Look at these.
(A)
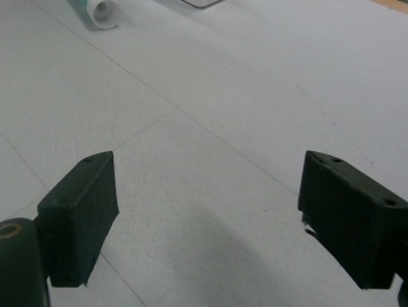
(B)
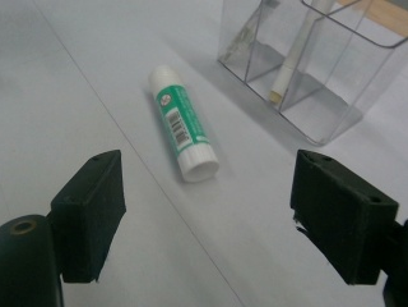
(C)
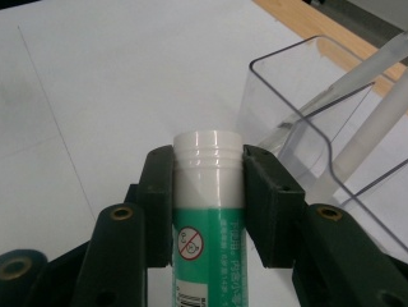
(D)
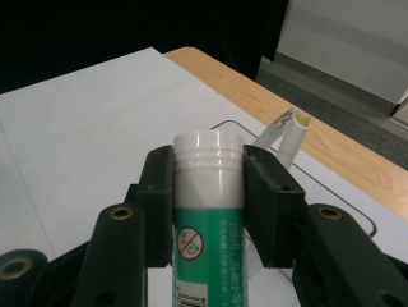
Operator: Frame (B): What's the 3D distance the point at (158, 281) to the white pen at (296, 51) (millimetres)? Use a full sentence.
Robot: The segment joining the point at (158, 281) and the white pen at (296, 51) has a length of 166 mm.
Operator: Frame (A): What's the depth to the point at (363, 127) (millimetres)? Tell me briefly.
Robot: The depth at the point at (363, 127) is 200 mm.
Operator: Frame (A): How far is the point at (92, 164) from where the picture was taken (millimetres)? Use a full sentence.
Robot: Measured from the camera, the point at (92, 164) is 85 mm away.
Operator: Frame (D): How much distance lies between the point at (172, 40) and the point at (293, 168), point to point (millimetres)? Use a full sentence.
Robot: The segment joining the point at (172, 40) and the point at (293, 168) has a length of 1050 mm.
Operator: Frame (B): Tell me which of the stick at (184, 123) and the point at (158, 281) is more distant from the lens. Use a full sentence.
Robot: As for the stick at (184, 123) and the point at (158, 281), the farther away is the stick at (184, 123).
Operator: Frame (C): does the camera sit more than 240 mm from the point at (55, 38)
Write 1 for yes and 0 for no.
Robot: 1
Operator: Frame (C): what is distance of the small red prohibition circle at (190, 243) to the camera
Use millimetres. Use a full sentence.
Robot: Seen from the camera, the small red prohibition circle at (190, 243) lies at a depth of 74 mm.
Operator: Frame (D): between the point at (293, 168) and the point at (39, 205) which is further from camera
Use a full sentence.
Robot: Checking the point at (293, 168) against the point at (39, 205), the farther from the camera turns out to be the point at (293, 168).
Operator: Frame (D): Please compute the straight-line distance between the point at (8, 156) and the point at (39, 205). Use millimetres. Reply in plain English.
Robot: Straight-line distance, the point at (8, 156) to the point at (39, 205): 96 mm.
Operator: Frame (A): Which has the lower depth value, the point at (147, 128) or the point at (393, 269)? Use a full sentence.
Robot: Checking the point at (147, 128) against the point at (393, 269), the one with less depth is the point at (393, 269).
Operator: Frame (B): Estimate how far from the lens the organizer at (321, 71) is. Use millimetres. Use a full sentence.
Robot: The distance between the lens and the organizer at (321, 71) is 177 mm.
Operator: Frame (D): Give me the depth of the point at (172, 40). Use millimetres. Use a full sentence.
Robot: In camera coordinates, the point at (172, 40) has a depth of 1220 mm.
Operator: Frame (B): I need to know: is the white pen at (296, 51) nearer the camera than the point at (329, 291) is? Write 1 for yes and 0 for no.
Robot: 0
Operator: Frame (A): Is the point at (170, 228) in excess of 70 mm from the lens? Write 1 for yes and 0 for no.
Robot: 1
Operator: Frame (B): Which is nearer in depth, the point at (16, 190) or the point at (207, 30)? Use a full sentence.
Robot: Comparing the point at (16, 190) and the point at (207, 30), the smaller distance from the camera belongs to the point at (16, 190).
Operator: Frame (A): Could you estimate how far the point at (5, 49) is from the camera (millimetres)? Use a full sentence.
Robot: The camera is separated from the point at (5, 49) by 198 mm.
